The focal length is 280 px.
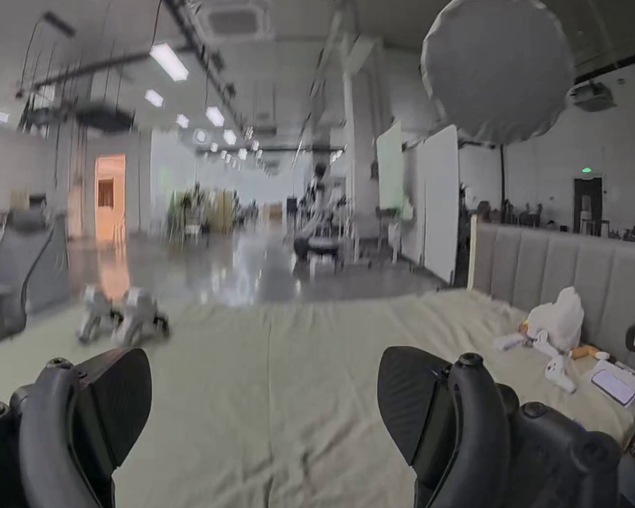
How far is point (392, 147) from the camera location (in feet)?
13.985

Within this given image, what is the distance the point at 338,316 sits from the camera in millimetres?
1133

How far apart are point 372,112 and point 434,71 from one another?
210.00 inches

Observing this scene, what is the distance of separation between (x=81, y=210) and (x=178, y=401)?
25.017 feet

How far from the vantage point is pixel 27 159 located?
384.4cm

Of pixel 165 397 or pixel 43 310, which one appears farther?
pixel 43 310

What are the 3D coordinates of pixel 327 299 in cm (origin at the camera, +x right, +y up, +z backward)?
(11.1, -46.1, -281.0)

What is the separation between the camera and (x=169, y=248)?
5226mm

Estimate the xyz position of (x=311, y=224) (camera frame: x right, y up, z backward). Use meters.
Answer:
(-0.098, 0.472, -4.468)

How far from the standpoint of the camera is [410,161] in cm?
411.1

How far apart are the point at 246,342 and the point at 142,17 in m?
6.635

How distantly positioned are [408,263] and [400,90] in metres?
4.882

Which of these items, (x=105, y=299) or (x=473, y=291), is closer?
(x=105, y=299)

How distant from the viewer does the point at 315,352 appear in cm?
85.2

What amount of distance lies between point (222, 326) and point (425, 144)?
358.4 centimetres

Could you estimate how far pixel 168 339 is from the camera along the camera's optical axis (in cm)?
83.8

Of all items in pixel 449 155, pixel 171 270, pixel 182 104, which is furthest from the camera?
pixel 182 104

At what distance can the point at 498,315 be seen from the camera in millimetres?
1030

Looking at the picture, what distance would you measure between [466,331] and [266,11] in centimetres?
365.3

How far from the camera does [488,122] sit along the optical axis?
122.4 cm

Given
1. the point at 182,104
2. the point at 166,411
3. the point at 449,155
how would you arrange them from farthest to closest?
the point at 182,104 → the point at 449,155 → the point at 166,411

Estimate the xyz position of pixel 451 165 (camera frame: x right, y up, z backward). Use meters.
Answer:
(1.540, 0.932, -2.829)

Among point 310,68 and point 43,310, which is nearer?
point 43,310
